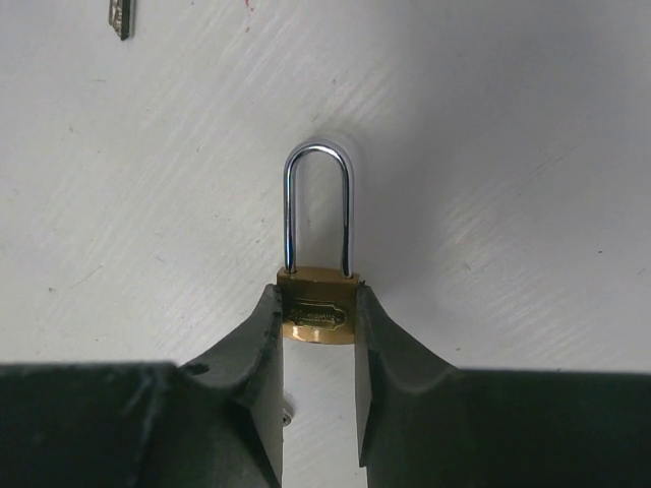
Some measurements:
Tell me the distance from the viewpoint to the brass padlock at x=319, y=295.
14.4 cm
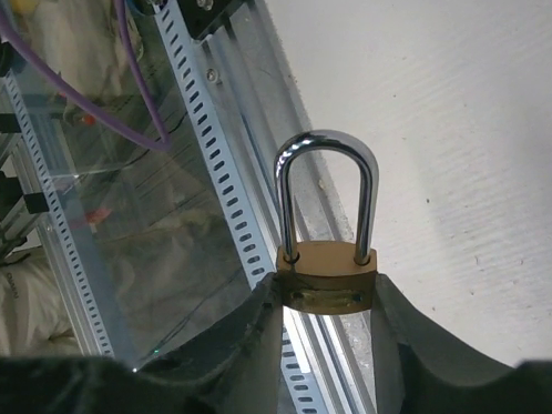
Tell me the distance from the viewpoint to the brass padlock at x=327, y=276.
12.7 cm
